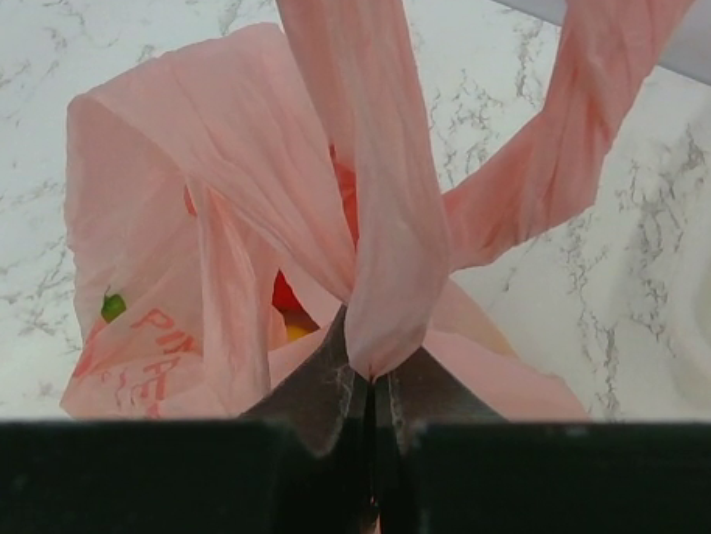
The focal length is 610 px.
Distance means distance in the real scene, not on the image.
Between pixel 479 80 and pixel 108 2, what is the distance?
0.379 m

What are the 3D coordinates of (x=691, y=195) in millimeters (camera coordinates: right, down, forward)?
(252, -53, 441)

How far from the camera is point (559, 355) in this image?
1.273ft

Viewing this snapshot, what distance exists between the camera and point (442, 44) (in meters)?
0.538

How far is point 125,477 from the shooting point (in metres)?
0.034

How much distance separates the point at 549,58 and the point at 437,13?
0.381 feet

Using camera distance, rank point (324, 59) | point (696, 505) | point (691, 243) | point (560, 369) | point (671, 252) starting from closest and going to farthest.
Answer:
point (696, 505) < point (324, 59) < point (691, 243) < point (560, 369) < point (671, 252)

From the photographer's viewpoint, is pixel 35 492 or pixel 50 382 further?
pixel 50 382

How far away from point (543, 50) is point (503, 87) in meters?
0.061

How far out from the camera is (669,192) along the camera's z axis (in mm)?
444

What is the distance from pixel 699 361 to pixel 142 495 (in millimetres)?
298

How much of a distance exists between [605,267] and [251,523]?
16.68 inches

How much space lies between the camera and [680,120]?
0.477 m

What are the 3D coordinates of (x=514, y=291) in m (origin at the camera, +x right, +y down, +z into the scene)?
(0.108, 0.017, 0.412)

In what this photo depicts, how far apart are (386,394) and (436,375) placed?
10 mm

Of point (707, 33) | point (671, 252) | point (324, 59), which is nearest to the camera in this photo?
point (324, 59)

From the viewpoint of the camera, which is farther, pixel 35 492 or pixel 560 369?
pixel 560 369

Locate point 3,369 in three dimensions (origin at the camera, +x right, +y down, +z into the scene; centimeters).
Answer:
(-23.0, 6.7, 41.0)

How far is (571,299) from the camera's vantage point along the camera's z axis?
0.406m

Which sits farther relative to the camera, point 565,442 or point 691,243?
point 691,243

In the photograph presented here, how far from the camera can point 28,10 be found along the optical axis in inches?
23.55

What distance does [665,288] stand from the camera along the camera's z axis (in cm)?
40.5

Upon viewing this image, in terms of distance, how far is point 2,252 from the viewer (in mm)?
455
